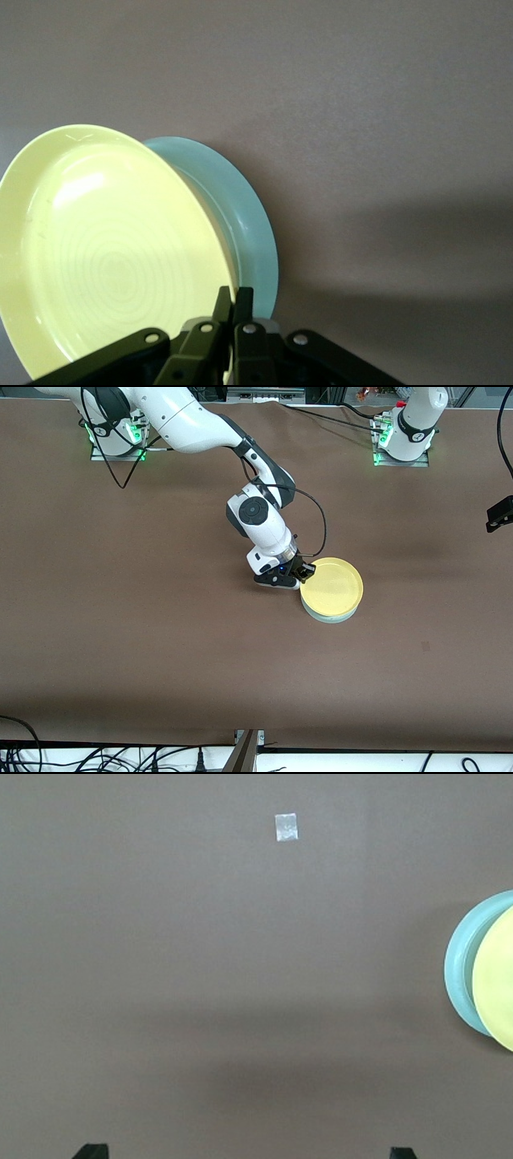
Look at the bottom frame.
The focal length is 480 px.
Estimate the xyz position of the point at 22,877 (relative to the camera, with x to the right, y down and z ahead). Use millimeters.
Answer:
(-276, -105, 576)

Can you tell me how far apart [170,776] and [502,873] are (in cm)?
39.4

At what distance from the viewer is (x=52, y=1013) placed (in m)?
0.598

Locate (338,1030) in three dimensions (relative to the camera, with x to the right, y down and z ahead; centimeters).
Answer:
(10.0, 7.7, 57.2)

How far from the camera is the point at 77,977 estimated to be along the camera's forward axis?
1.931 ft

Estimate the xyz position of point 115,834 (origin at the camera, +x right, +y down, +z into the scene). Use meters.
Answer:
(-0.162, -0.152, 0.560)

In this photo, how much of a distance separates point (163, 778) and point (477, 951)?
388 mm

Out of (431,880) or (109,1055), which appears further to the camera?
(109,1055)

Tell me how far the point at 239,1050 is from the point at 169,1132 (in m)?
0.143

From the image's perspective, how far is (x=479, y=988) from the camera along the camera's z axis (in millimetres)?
448

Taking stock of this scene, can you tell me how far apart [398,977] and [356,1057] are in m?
0.111

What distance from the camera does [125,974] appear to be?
0.583 metres

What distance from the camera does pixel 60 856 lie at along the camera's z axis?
569 mm

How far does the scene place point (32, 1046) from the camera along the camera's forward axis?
606 mm

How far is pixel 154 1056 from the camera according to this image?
59.5 centimetres

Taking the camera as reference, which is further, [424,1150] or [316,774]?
[424,1150]

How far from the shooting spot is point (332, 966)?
0.562 meters

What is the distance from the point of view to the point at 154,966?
579 mm

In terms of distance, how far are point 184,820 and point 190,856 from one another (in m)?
0.041

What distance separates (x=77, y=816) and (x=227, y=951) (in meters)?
0.231

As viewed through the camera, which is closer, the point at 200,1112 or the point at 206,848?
the point at 206,848
